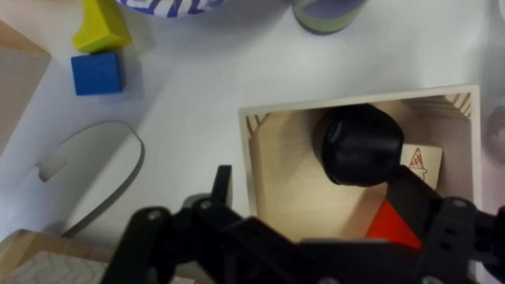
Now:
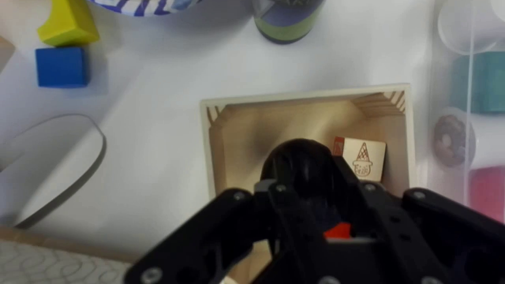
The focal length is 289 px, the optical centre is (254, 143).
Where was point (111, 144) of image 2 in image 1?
[149, 150]
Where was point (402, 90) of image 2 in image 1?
[468, 93]
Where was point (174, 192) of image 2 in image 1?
hidden
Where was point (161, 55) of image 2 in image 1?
[194, 57]
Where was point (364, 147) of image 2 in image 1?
[418, 153]
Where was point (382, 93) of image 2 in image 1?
[443, 96]
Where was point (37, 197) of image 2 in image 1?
[81, 202]
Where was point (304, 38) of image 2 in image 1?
[347, 28]
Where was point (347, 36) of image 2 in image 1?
[397, 26]
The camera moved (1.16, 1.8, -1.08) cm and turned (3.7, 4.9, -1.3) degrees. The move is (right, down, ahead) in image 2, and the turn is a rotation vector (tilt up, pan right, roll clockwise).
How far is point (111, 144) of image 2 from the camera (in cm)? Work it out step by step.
Match in image 1: (149, 150)
Lens distortion: small
Without the rotation = (149, 150) rotated by (-3.7, -4.9, 1.3) degrees = (119, 167)
Disparity in y = 167 − 144 = 23 px
Pixels from centre = 167 − 143 = 24 px
Depth = (focal length × move down − pixels from centre × move ahead) ÷ disparity = (289 × 1.8 − 24 × (-1.08)) ÷ 23 = (520.2 − (-25.92)) ÷ 23 = 546.12 ÷ 23 = 23.7 cm
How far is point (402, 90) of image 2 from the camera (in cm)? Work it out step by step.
Match in image 1: (468, 93)
Lens distortion: small
Without the rotation = (468, 93) rotated by (-3.7, -4.9, 1.3) degrees = (431, 119)
Disparity in x = 431 − 402 = 29 px
Pixels from centre = 431 − 254 = 177 px
Depth = (focal length × move right − pixels from centre × move ahead) ÷ disparity = (289 × 1.16 − 177 × (-1.08)) ÷ 29 = (335.24 − (-191.16)) ÷ 29 = 526.4 ÷ 29 = 18.2 cm
